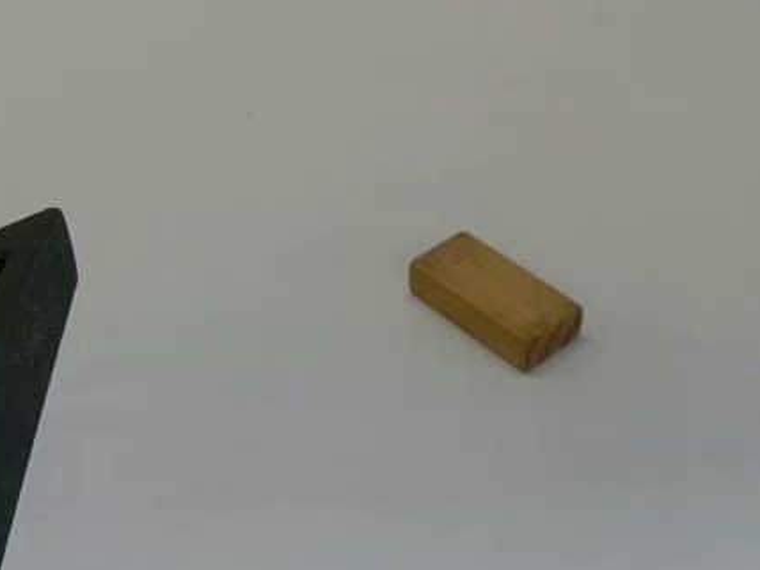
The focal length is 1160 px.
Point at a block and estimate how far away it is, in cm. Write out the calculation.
Pixel: (478, 288)
Edge pixels: (424, 254), (563, 346)
Apparent size = √((563 − 424)² + (346 − 254)²) = 167 px
Physical size ≈ 6.0 cm
Depth = focal length × physical size ÷ apparent size = 1160 × 6.0 ÷ 167 = 41.7 cm
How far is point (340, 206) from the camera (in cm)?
46.6
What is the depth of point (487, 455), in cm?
37.3
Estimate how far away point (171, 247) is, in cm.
44.8
